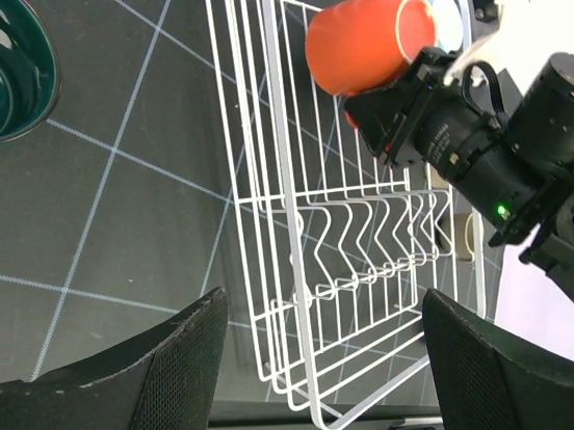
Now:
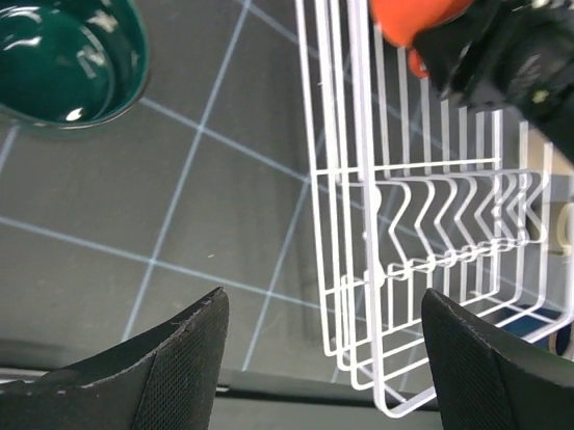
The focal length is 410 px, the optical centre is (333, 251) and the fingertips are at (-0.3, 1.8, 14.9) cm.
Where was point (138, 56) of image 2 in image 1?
[44, 74]
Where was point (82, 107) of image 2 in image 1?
out of view
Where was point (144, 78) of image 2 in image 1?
[52, 96]
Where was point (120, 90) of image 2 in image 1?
[24, 109]
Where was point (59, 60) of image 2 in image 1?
out of view
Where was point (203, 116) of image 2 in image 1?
[116, 138]
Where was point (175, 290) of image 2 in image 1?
[92, 319]
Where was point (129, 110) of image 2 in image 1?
[34, 130]
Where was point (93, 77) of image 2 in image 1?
out of view
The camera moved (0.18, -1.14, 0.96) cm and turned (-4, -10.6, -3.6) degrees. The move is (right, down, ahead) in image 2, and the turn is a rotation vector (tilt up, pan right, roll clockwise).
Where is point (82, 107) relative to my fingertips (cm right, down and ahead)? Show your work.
Match in image 1: out of view, so can't triangulate
Depth ≈ 26.2 cm
Right of the camera ≈ -16.3 cm
Down from the camera ≈ -9.4 cm
From the fingertips = (right, down, depth) - fingertips = (-16.3, -9.4, 26.2) - (-0.3, 1.8, 14.9) = (-16.0, -11.2, 11.3) cm
Between the fingers? no
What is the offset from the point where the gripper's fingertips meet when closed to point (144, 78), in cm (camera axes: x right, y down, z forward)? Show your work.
Match in image 1: (52, 96)
Lens distortion: small
Without the rotation = (52, 96) rotated by (4, 10.6, 3.6) degrees = (156, 65)
Parallax in y = 65 - 78 = -13 px
Pixels from centre = 65 - 251 = -186 px
Depth = (focal length * move down - pixels from centre * move ahead) / parallax = (410 * (-1.14) - (-186) * 0.96) / (-13) = (-467.4 - (-178.56)) / (-13) = -288.84 / (-13) = 22.2 cm
Right of the camera ≈ -10.4 cm
Down from the camera ≈ -9.5 cm
From the fingertips = (right, down, depth) - fingertips = (-10.4, -9.5, 22.2) - (-0.3, 1.8, 14.9) = (-10.1, -11.3, 7.3) cm
Between the fingers? no
